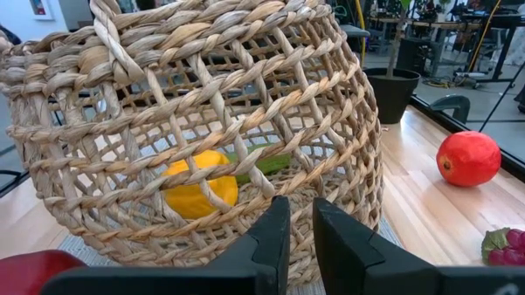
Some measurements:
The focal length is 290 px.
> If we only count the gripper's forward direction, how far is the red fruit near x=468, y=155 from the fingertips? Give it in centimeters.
around 25.2 cm
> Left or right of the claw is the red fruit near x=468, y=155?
right
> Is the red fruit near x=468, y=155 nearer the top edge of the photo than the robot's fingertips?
yes
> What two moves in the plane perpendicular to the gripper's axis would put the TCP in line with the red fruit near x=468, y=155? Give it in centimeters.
24.0 cm right / 7.2 cm down
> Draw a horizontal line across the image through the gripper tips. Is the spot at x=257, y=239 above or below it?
below
